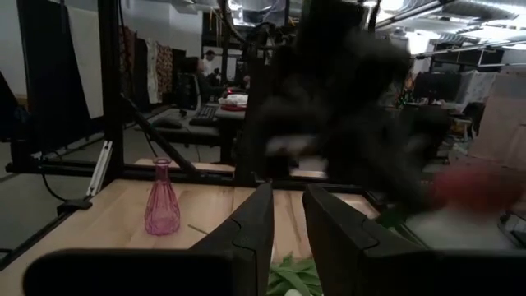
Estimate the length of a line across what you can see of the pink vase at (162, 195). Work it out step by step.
Physical size ≈ 15.0 cm
Endpoints: (162, 159), (162, 234)
Size in the image = 234 − 159 = 75 px
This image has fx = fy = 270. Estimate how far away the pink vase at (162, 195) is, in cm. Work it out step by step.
Depth = focal length × physical size ÷ size in the image = 270 × 15.0 ÷ 75 = 54.0 cm
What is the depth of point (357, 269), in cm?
6.3
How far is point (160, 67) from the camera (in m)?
5.08
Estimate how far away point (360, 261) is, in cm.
6.2
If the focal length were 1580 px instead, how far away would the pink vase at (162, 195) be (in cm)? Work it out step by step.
Depth = focal length × physical size ÷ size in the image = 1580 × 15.0 ÷ 75 = 316.0 cm
